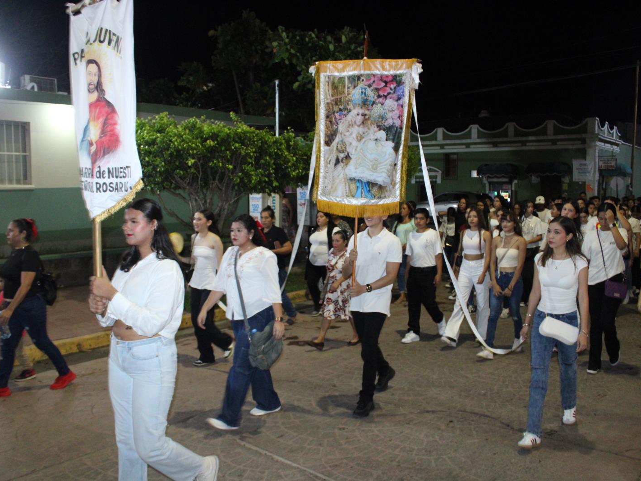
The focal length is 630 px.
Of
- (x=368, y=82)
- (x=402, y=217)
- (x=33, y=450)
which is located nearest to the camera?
(x=33, y=450)

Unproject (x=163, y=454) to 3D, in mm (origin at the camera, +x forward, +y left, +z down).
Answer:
(3487, 867, 1183)

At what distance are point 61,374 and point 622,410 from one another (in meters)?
5.46

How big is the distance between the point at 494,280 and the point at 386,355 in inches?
62.9

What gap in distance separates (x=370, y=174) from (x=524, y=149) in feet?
94.5

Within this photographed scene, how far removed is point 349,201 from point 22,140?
32.7 ft

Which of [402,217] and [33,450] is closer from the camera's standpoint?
[33,450]

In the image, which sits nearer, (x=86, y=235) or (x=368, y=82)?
(x=368, y=82)

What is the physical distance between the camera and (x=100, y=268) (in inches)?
136

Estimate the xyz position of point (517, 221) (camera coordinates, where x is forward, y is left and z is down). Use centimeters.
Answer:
(783, -245, -24)

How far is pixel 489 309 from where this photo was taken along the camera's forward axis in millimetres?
7838

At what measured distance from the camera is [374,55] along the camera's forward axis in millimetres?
23354

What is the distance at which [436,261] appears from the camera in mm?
8449

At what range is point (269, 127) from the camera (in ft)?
78.9

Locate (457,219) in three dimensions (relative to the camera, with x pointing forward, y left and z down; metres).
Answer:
(12.70, -2.76, -0.43)

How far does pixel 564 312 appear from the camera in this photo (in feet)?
16.8

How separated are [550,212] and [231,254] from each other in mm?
10541

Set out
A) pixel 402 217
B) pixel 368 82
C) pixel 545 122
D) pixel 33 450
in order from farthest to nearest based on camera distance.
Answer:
pixel 545 122, pixel 402 217, pixel 368 82, pixel 33 450

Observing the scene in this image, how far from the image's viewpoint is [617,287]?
22.0 ft

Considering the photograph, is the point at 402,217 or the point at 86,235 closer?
the point at 402,217

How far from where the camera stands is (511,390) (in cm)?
624

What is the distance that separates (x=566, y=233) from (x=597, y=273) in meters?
2.03

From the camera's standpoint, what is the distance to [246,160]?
1233 cm
